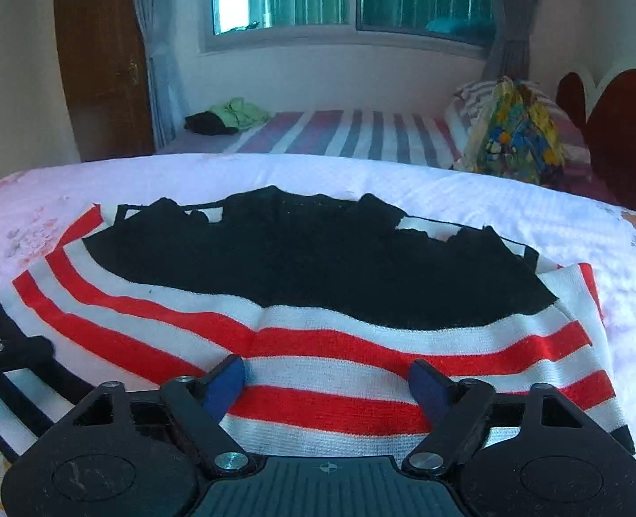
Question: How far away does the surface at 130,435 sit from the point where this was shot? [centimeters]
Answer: I'd say 6 cm.

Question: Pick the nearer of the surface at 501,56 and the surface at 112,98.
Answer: The surface at 501,56 is the nearer one.

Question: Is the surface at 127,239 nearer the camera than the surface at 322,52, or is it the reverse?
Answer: Should be the surface at 127,239.

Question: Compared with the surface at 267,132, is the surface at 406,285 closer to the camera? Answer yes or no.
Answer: Yes

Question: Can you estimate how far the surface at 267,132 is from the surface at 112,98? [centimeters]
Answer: 131 cm or so.

